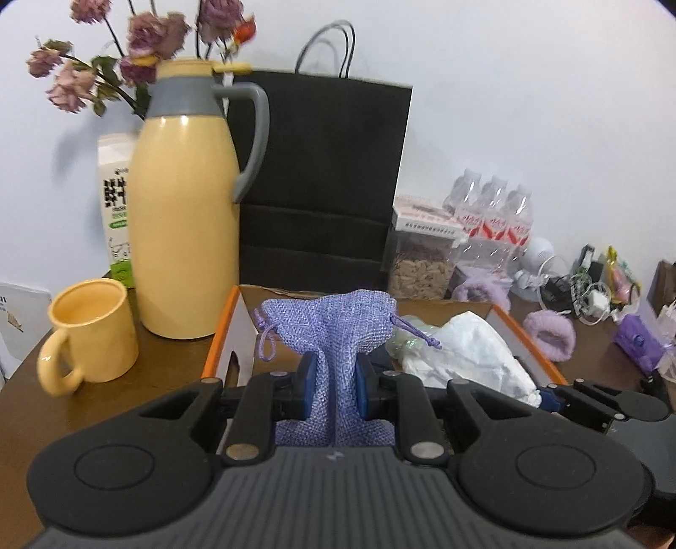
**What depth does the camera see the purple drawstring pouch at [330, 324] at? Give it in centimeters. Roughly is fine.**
17cm.

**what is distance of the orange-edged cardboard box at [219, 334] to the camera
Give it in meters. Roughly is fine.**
0.25m.

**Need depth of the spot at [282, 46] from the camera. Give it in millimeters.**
410mm.

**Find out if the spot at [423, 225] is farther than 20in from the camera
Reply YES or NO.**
NO.

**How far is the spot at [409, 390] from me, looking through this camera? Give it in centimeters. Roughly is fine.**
9cm.

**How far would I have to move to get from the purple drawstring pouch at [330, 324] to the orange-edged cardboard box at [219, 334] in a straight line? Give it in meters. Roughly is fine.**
0.13m.

